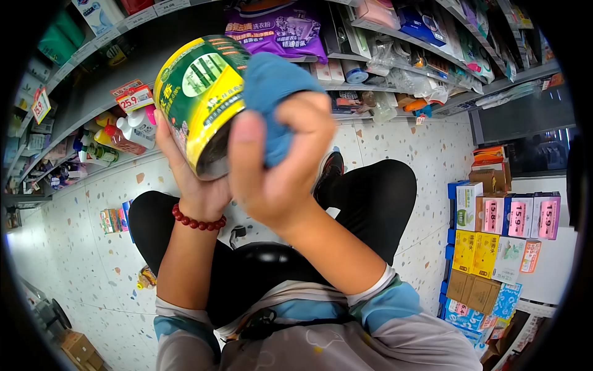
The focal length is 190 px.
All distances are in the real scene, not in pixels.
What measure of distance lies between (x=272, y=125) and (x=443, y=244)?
1.60m

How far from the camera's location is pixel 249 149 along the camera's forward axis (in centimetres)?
11.7

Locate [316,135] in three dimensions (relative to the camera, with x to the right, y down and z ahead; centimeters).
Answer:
(1.4, -2.9, 11.0)

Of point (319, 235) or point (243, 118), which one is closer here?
point (243, 118)

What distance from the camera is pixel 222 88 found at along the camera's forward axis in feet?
0.42

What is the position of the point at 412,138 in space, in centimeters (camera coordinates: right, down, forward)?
(74.8, -28.5, 101.0)

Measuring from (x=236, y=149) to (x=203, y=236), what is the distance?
0.550 feet

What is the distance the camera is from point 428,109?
0.88 meters

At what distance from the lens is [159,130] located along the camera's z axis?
15.8cm

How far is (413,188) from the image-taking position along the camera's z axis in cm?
36.6

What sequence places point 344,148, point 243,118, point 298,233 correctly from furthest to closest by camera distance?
point 344,148
point 298,233
point 243,118

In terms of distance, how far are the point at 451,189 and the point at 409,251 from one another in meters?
0.61

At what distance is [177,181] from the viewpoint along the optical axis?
0.651 ft

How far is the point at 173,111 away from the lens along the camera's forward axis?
140 millimetres

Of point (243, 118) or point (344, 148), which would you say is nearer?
point (243, 118)

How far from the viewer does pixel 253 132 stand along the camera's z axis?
4.34 inches

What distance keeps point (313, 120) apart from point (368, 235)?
33.9 centimetres

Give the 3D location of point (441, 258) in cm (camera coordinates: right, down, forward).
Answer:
(116.4, 58.6, 107.9)

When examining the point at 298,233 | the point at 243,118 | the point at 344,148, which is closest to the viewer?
the point at 243,118

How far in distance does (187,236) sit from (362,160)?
871 millimetres

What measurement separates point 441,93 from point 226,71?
90.7 cm

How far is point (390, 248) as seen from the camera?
0.39m
